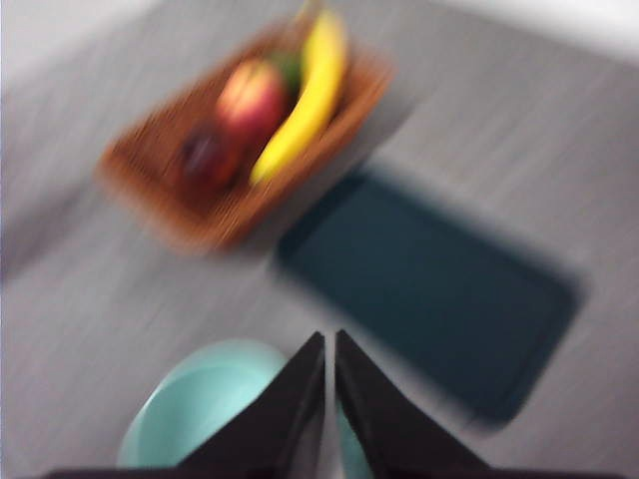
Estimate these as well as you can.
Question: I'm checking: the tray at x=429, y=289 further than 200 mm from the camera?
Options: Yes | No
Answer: Yes

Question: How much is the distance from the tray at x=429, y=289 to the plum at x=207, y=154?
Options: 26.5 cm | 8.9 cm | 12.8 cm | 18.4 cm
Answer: 26.5 cm

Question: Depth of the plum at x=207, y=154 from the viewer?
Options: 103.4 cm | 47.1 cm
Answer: 47.1 cm

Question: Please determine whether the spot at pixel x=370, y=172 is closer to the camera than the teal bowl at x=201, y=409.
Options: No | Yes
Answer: No

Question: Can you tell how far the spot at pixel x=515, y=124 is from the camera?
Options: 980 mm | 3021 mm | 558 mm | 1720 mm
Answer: 558 mm

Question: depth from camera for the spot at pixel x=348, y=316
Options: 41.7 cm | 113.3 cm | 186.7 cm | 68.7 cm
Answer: 41.7 cm

